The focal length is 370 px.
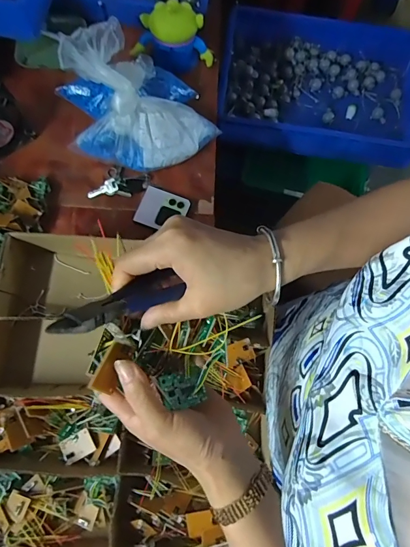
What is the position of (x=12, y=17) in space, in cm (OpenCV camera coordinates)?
(-36.6, -48.8, 70.0)

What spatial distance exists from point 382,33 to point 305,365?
133.9 cm

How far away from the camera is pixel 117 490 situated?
457 millimetres

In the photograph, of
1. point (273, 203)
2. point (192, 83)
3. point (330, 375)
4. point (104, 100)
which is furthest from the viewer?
point (273, 203)

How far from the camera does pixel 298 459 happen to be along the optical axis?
0.223 metres

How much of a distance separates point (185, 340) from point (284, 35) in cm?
136.1

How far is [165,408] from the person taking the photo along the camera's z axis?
10.95 inches

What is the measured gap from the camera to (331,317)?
0.377 meters

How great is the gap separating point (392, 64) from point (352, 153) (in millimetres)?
469

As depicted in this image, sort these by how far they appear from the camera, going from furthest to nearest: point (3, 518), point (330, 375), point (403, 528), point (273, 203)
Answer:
point (273, 203) > point (3, 518) > point (330, 375) > point (403, 528)

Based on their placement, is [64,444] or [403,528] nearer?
[403,528]

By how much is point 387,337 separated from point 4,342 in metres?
0.502

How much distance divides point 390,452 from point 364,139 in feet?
3.485

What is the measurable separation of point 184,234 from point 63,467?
38.4 centimetres

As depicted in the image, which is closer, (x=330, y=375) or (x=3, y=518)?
(x=330, y=375)

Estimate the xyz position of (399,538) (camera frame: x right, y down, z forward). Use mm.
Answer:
(90, 123, 171)

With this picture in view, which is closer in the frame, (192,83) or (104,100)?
(104,100)

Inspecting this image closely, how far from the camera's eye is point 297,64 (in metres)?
1.264

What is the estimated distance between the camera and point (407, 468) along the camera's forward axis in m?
0.183

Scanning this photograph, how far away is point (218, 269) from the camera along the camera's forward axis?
256 mm

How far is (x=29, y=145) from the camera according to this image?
76.7 cm

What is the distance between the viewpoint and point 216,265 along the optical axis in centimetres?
25.5

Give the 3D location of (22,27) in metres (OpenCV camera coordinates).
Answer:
(-0.357, -0.481, 0.720)
